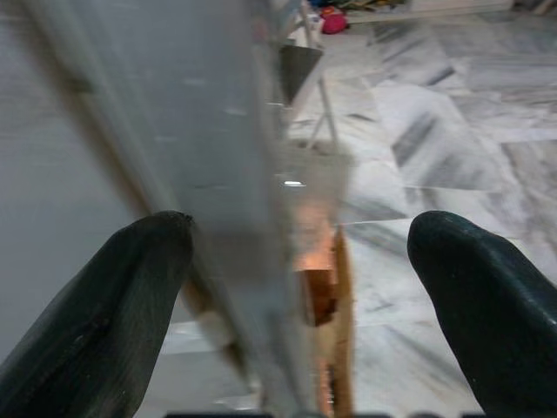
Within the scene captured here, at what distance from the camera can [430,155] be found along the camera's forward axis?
4.043 feet

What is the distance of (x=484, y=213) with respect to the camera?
1.036m

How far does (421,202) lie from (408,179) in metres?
0.104

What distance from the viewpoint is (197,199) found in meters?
0.106

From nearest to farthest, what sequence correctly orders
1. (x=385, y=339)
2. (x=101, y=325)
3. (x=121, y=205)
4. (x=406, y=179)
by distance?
(x=101, y=325), (x=121, y=205), (x=385, y=339), (x=406, y=179)

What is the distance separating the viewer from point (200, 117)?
0.291 ft

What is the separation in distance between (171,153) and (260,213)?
1.34 inches

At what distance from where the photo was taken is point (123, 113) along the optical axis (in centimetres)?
8.8

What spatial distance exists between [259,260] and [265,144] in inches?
1.97

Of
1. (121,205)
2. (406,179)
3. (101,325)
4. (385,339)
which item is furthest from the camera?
(406,179)

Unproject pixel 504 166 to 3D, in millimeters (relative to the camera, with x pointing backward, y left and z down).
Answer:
(-1162, -744, -138)

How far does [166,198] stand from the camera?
10.6 centimetres

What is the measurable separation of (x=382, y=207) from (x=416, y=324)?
14.55 inches

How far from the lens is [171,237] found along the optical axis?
0.085 metres

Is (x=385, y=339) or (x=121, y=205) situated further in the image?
(x=385, y=339)

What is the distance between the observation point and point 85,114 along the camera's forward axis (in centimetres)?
8.8

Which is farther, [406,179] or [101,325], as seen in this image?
[406,179]

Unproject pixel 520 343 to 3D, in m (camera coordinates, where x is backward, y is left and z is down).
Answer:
(-0.061, -0.042, 0.024)

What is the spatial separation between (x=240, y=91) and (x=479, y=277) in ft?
0.220

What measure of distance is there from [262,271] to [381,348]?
2.558 ft

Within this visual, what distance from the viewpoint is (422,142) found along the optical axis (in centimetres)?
128.4

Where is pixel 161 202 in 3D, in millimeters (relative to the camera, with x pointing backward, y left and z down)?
(-107, 36, -2)

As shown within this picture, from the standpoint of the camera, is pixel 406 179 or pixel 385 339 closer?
pixel 385 339
